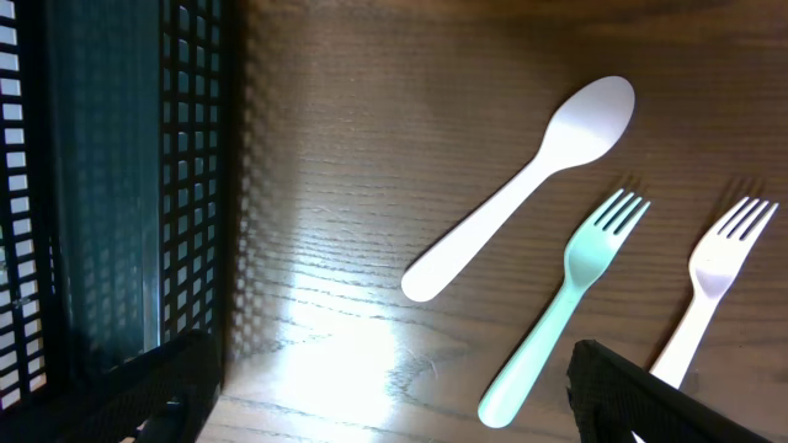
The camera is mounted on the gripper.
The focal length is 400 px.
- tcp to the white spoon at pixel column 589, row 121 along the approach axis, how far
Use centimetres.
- Approx. 13.5 cm.
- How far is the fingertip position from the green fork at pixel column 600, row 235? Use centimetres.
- Approx. 16.9 cm.
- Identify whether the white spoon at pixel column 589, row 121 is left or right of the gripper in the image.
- Right.
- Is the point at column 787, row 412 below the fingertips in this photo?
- Yes.
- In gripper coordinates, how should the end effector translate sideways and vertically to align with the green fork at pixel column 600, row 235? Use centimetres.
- 11.3 cm right, 2.6 cm down.
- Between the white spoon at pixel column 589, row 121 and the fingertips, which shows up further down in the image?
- The fingertips.
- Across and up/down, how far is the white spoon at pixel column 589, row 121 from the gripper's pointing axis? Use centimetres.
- 10.1 cm right, 3.3 cm up.
